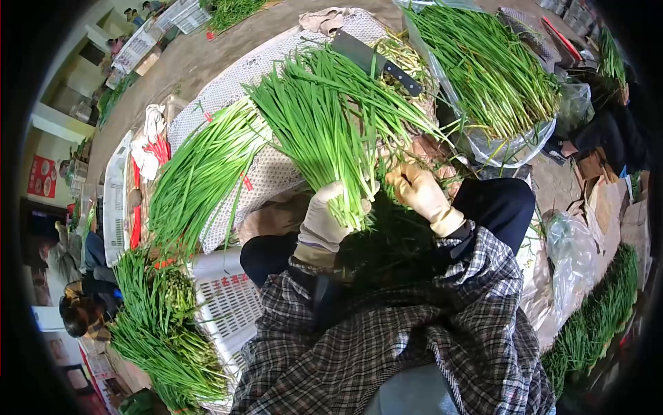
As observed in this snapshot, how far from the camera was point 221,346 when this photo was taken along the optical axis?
438 millimetres

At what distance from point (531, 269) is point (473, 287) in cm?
77.3

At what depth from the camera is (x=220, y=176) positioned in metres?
0.418

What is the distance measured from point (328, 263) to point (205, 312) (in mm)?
418

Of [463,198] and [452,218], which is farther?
[463,198]

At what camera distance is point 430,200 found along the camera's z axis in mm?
314

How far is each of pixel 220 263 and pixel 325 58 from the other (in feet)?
2.186

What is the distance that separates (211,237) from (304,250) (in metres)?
0.296

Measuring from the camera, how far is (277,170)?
0.426 meters

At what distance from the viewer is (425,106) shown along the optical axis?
40.2cm

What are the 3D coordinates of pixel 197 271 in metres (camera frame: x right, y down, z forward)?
(-0.421, 0.181, 0.499)

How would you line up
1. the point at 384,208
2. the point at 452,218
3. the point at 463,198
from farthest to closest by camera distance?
the point at 384,208 → the point at 463,198 → the point at 452,218

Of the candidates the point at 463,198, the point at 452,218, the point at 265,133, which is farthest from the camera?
the point at 463,198

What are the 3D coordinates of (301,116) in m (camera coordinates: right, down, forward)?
(-0.080, -0.189, 0.398)

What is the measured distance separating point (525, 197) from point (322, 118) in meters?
0.419

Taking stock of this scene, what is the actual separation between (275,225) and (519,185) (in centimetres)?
80.3

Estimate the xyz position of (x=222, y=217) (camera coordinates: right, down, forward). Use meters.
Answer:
(-0.277, 0.018, 0.438)

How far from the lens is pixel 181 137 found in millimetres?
494

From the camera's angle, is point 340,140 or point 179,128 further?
point 179,128

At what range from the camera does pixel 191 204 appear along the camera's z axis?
0.416 metres

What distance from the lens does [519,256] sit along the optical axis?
26.01 inches

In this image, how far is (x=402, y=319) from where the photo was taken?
264 mm
